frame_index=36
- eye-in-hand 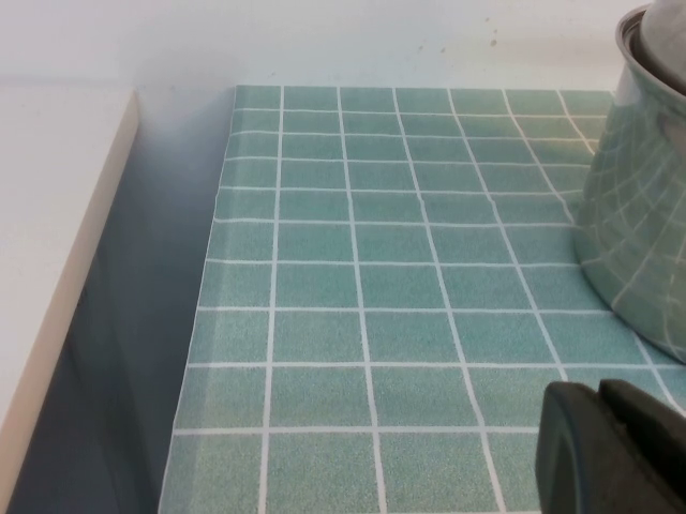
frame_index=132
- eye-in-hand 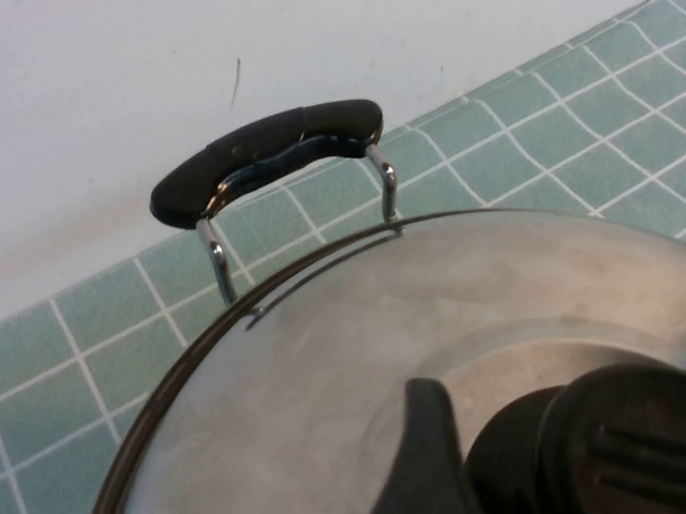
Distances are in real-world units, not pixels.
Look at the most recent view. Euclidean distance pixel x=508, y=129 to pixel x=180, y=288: 26.1 centimetres
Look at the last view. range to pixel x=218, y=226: 42.4 centimetres
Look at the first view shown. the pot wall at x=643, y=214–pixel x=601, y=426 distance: 27.0 centimetres
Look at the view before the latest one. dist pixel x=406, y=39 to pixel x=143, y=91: 23.8 centimetres
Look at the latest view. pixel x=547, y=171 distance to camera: 45.0 centimetres
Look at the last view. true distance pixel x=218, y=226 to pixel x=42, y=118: 13.8 centimetres
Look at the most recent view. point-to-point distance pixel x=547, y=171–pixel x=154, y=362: 28.8 centimetres
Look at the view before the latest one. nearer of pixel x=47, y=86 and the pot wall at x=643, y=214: The pot wall at x=643, y=214
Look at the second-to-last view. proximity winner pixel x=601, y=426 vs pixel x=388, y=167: Pixel x=601, y=426
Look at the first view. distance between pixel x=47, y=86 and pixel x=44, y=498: 58.9 centimetres
